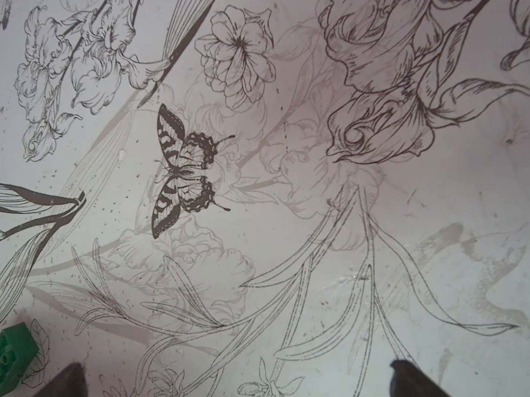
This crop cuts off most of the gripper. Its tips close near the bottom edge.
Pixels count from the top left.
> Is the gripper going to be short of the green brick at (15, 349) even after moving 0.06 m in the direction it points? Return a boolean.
true
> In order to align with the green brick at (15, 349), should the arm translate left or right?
left
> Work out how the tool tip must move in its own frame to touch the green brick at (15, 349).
left 0.203 m, down 0.149 m and forward 0.134 m
